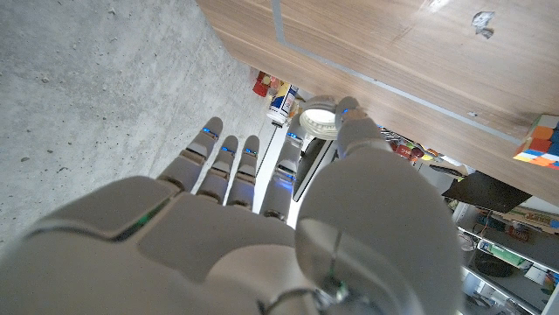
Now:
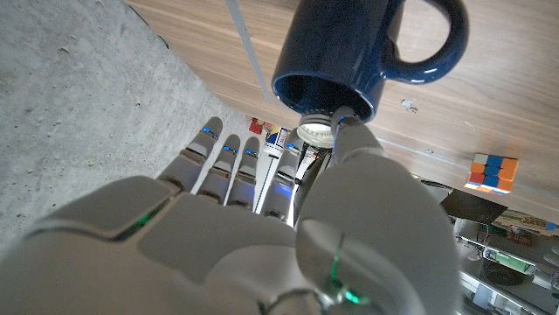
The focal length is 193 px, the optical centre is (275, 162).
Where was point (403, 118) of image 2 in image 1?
[462, 54]
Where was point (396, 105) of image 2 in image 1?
[464, 27]
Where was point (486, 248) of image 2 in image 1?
[481, 239]
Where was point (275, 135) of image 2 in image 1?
[281, 98]
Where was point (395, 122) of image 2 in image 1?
[445, 62]
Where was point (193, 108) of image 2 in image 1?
[188, 43]
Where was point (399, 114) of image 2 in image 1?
[459, 46]
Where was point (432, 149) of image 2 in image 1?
[479, 110]
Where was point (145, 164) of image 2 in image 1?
[125, 99]
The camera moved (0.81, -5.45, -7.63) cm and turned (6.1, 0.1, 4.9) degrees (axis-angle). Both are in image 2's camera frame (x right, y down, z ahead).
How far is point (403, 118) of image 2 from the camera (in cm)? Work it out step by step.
Match in image 1: (462, 54)
Lens distortion: small, but non-square pixels can throw off triangulation
Depth by eye ≈ 35.8 cm
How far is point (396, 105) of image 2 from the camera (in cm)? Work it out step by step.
Match in image 1: (464, 27)
Lens distortion: small, but non-square pixels can throw off triangulation
Depth by eye ≈ 32.3 cm
